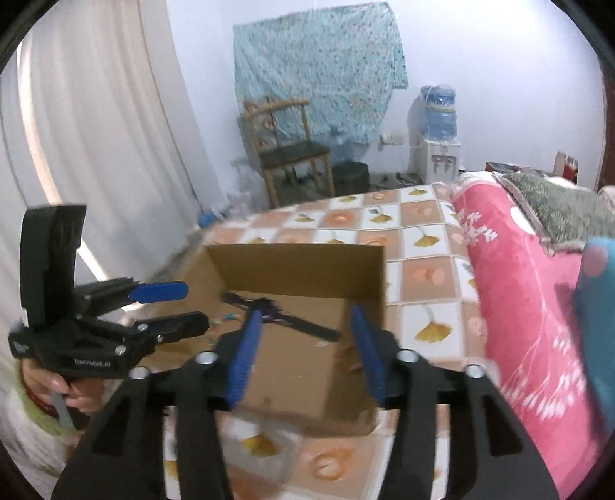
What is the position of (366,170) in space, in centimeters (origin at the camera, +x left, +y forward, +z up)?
(-39.5, 148.9, 53.3)

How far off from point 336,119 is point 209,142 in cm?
95.1

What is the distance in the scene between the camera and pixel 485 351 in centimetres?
25.5

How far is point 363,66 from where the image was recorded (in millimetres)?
1273

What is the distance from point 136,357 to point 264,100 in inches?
72.34

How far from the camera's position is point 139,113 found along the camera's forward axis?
1058 mm

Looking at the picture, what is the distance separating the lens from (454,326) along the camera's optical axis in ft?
0.903

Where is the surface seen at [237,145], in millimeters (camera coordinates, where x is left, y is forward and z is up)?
(563, 1742, 857)

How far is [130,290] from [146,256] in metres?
1.392

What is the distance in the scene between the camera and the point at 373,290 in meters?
0.347

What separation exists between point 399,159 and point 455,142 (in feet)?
1.662

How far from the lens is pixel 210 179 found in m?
1.573

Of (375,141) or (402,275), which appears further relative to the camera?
(375,141)

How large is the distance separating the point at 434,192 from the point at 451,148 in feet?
3.663

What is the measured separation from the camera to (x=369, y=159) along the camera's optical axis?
173.8 cm

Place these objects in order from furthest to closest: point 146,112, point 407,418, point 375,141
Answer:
point 375,141 → point 146,112 → point 407,418

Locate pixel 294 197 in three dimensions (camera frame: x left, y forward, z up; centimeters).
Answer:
(9.6, 174.3, 39.2)

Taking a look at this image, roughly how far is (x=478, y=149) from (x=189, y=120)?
207.4cm

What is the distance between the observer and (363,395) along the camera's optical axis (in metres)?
0.251

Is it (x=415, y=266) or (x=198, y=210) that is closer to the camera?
(x=415, y=266)

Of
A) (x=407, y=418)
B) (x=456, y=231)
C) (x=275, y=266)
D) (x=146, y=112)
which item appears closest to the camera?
(x=407, y=418)

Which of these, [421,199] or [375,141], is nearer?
[421,199]

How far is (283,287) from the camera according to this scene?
1.297 ft
